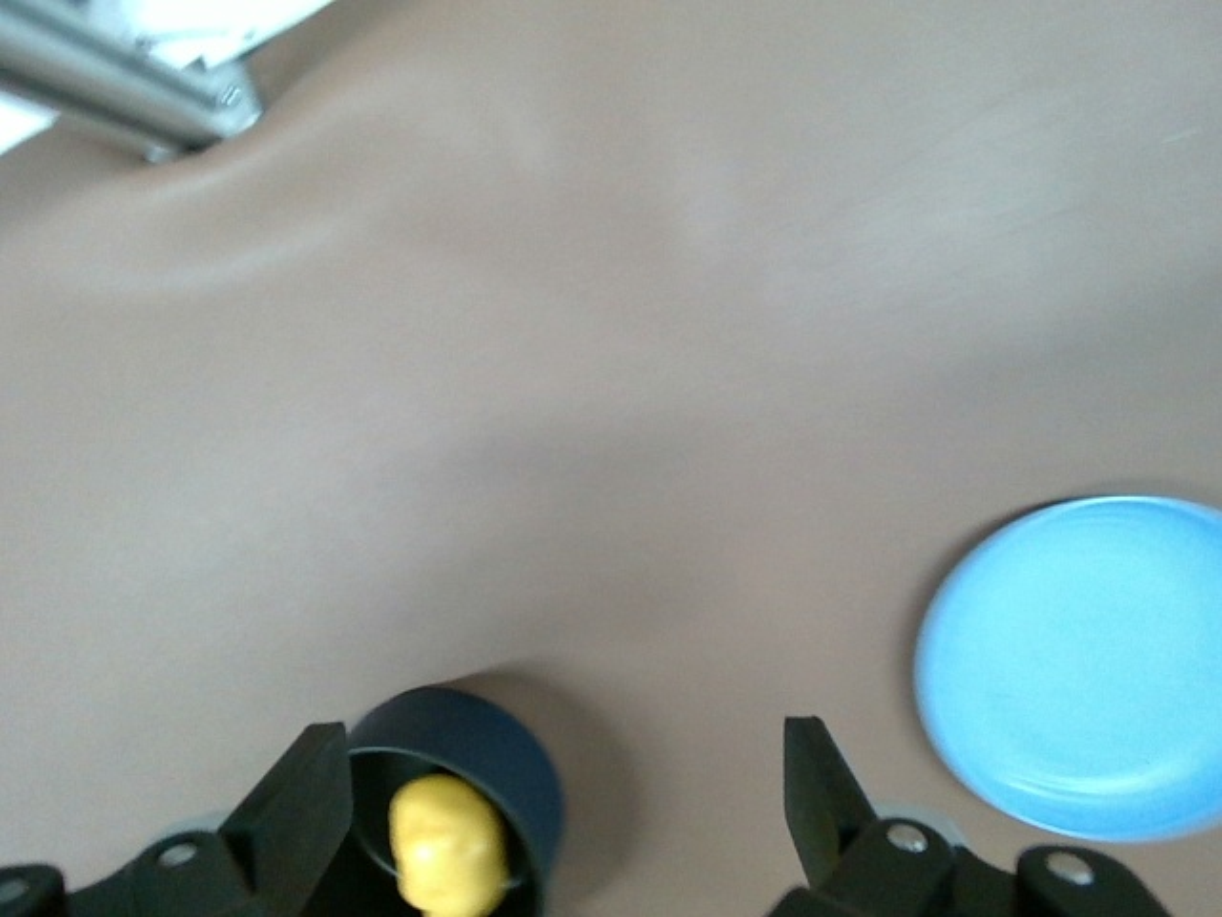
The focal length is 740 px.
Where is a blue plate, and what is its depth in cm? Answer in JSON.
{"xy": [1072, 640], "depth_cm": 41.1}
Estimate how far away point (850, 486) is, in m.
0.42
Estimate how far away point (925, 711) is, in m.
0.42
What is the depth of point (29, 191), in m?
0.46
